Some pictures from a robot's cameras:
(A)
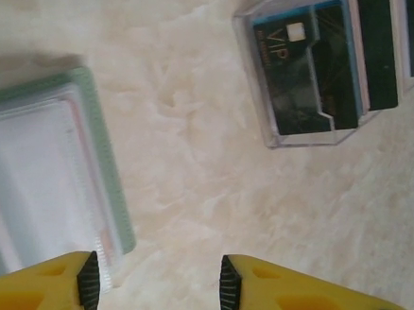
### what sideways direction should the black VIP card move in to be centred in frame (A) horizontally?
Left.

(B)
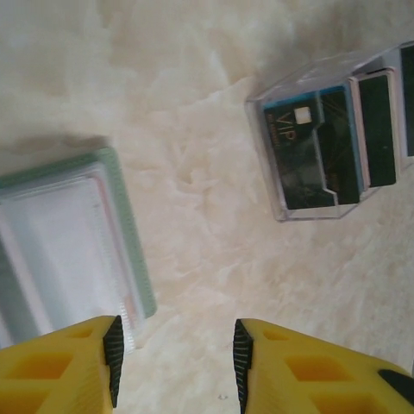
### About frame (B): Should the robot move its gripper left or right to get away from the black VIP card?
Left.

